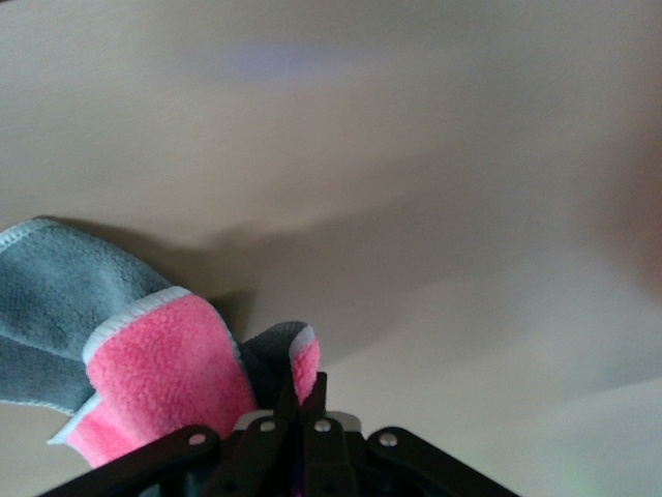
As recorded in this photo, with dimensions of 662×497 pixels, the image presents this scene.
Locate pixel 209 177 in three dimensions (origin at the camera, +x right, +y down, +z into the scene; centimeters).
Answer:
(-5.2, -3.1, 16.8)

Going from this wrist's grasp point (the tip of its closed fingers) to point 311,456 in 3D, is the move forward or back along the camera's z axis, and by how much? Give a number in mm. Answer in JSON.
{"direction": "back", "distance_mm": 64}

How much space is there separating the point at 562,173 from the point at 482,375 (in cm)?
14.7

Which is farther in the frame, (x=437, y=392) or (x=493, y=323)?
(x=437, y=392)

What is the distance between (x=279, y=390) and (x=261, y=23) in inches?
5.13

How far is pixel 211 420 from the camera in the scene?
0.15 m

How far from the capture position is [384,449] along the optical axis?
0.345 ft

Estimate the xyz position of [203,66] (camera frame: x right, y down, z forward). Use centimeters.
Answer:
(-4.8, -6.7, 14.5)

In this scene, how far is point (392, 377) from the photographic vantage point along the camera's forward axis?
0.26 metres

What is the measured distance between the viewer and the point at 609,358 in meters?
0.29

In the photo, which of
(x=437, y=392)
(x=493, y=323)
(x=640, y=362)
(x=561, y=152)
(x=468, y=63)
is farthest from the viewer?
(x=640, y=362)

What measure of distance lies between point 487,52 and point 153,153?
13.9 cm

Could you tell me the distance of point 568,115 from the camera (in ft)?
0.59

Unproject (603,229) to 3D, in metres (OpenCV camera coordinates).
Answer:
(0.149, -0.012, 0.219)

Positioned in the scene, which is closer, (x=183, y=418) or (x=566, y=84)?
(x=183, y=418)

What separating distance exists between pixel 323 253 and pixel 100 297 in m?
0.10

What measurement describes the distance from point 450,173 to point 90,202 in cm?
15.8

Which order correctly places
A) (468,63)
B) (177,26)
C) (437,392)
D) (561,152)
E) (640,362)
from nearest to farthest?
(177,26) < (468,63) < (561,152) < (437,392) < (640,362)

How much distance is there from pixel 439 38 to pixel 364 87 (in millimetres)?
33

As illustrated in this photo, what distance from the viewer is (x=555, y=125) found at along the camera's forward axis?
18.1 centimetres

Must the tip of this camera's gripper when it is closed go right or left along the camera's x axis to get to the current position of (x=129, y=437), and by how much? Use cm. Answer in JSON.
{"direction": "left", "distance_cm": 6.4}

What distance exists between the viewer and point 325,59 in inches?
5.93

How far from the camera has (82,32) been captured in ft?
0.44

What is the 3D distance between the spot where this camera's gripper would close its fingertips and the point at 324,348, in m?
0.07

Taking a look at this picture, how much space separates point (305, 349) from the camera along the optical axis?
15.2 cm

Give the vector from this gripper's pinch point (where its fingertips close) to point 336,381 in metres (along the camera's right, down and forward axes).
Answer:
(0.013, 0.023, 0.088)

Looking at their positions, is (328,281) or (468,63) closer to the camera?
(468,63)
